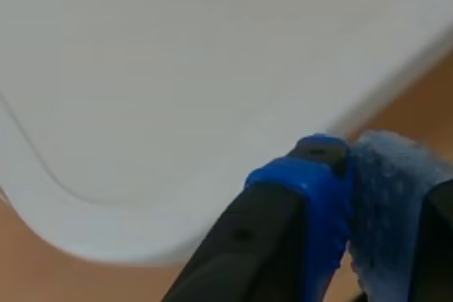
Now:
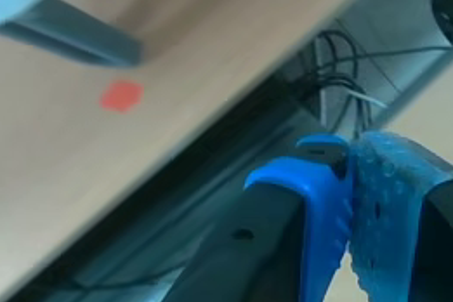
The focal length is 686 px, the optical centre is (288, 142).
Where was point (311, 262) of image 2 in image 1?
on the gripper
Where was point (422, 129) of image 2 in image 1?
out of view
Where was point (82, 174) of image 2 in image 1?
out of view
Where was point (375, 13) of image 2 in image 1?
out of view
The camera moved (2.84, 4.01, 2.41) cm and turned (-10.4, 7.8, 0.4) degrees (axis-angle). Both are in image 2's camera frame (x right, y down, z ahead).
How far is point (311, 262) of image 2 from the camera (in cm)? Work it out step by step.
Same point in image 1: it moves with the camera, so can't triangulate
Depth: about 11.1 cm
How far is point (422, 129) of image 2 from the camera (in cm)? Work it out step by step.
Same point in image 1: out of view, so can't triangulate
Depth: about 41.5 cm
